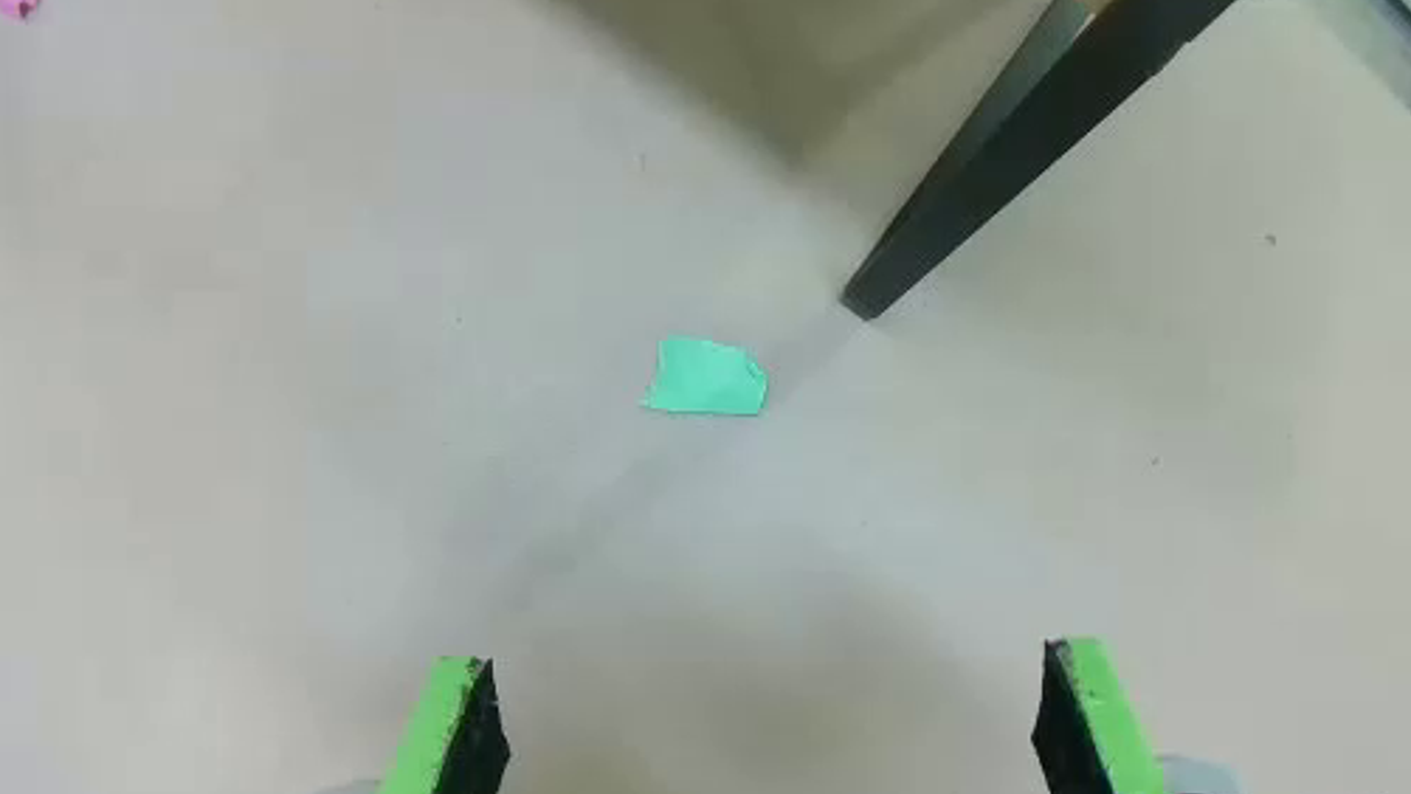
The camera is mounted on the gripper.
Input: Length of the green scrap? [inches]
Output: 1.1 inches.
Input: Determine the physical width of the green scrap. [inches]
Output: 0.8 inches.
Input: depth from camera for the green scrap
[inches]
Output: 10.2 inches.
